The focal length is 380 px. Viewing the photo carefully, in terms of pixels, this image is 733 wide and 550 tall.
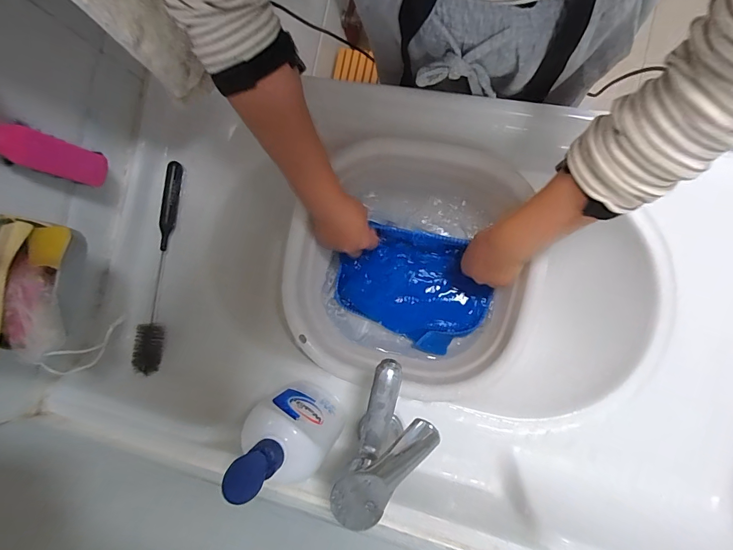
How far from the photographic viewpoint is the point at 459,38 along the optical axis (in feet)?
1.27

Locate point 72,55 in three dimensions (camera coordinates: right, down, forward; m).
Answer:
(-0.339, -0.253, 0.442)

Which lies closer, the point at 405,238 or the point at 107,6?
the point at 107,6

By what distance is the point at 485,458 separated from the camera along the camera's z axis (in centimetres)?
46.7

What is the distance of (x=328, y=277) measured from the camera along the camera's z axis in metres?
0.58

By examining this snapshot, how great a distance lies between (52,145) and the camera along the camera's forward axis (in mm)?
419

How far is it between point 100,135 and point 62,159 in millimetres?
77

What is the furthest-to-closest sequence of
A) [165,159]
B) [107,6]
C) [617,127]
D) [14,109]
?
[165,159], [14,109], [107,6], [617,127]

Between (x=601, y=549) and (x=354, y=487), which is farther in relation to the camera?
(x=601, y=549)

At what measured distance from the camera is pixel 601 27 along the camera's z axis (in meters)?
0.37

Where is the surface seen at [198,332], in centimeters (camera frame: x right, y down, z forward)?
(-23.3, 8.0, 53.0)

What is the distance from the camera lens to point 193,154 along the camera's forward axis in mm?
549

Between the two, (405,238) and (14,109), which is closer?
(14,109)

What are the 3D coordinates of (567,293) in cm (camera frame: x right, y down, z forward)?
(26.2, 2.5, 50.0)

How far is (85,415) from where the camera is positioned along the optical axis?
0.48 meters

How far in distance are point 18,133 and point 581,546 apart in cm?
71.3

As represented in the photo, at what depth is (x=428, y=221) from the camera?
0.56 meters

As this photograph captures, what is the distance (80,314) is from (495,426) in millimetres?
546

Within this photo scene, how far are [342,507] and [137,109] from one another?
556 millimetres

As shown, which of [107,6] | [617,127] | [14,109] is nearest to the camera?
[617,127]

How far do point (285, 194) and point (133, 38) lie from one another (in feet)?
0.92

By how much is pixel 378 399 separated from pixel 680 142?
31.4cm

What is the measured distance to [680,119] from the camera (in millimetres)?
255
